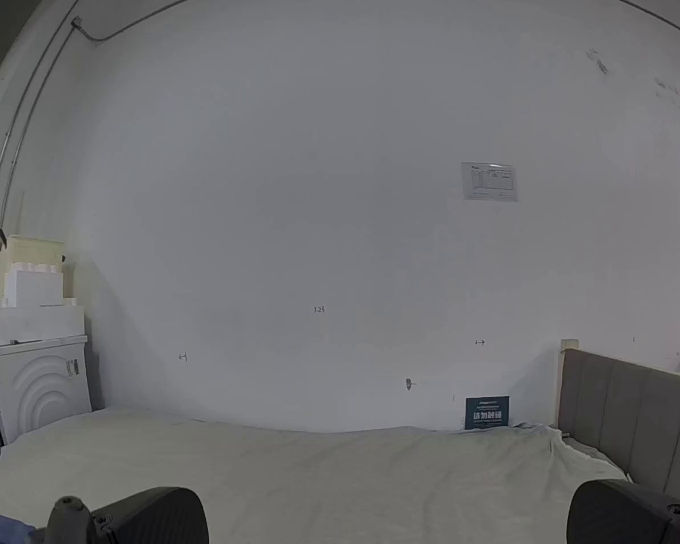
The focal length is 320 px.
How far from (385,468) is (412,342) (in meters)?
0.499

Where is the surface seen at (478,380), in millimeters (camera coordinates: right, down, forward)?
(522, 406, 1100)

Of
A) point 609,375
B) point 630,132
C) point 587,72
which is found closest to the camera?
point 609,375

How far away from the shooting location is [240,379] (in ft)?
4.152

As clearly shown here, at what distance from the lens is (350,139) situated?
51.47 inches

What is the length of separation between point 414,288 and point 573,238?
0.709 meters

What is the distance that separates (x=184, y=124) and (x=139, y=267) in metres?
0.741

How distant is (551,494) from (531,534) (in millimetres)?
161

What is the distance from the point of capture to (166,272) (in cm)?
139.7

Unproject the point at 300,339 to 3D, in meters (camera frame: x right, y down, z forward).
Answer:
(-0.158, 0.256, 1.242)

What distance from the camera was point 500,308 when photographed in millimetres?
1121

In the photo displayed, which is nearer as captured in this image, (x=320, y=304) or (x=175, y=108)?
(x=320, y=304)

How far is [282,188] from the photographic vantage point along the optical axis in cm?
133.4

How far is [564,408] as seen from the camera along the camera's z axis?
87.0 centimetres

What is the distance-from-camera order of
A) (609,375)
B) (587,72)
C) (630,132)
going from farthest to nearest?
(587,72) > (630,132) > (609,375)

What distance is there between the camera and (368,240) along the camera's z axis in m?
1.243

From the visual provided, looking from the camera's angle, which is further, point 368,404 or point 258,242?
point 258,242

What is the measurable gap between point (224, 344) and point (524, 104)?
1.675 m

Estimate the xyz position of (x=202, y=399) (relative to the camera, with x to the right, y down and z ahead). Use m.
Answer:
(-0.624, 0.532, 1.287)

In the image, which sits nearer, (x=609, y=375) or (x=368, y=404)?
(x=609, y=375)

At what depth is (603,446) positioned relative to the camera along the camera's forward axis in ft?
1.939

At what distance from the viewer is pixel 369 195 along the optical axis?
1264 millimetres

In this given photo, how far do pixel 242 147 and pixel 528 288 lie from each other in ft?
4.446
